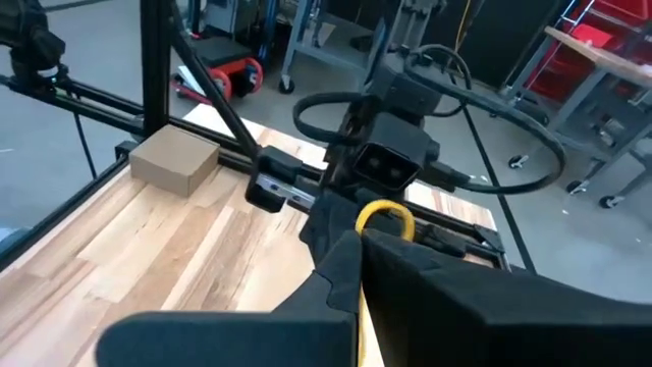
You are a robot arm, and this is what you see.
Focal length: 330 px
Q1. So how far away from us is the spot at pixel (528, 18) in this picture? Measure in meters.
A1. 3.58 meters

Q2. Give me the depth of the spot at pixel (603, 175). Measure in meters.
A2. 3.05 meters

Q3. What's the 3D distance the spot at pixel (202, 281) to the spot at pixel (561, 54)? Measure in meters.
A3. 4.24 meters

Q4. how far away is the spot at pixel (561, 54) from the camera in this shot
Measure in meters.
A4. 3.42 meters

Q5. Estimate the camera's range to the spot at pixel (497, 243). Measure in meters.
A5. 0.69 meters

